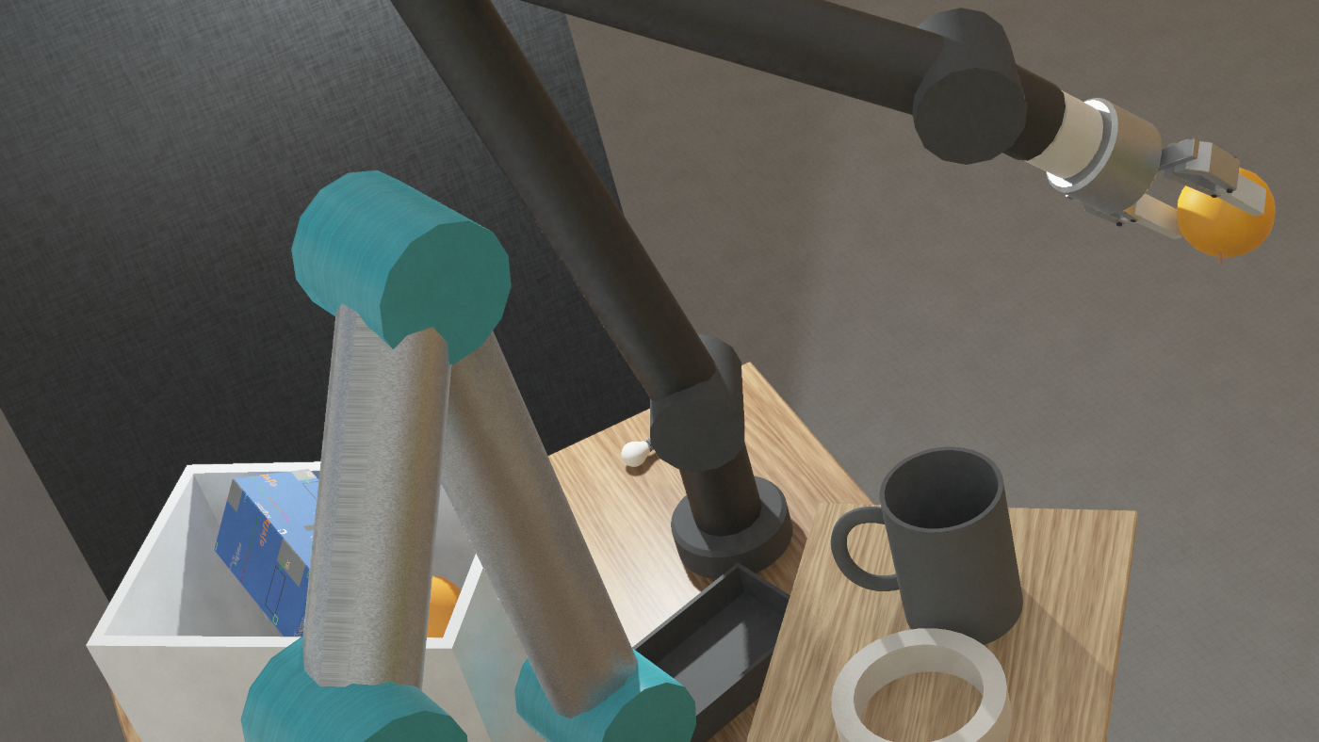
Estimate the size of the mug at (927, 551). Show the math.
Physical span ~ 11.1 cm
Endpoints: (838, 566), (1012, 537)
Span in pixels = sqrt((1012 - 838)**2 + (566 - 537)**2) = 176 px
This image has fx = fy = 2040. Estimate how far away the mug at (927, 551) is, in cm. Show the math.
Depth = focal length * physical span / span in pixels = 2040 * 11.1 / 176 = 128.7 cm
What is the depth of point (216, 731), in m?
1.578
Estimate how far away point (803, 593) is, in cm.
130.6
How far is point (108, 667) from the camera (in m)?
1.553
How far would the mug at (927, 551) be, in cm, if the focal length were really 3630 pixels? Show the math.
Depth = focal length * physical span / span in pixels = 3630 * 11.1 / 176 = 228.9 cm
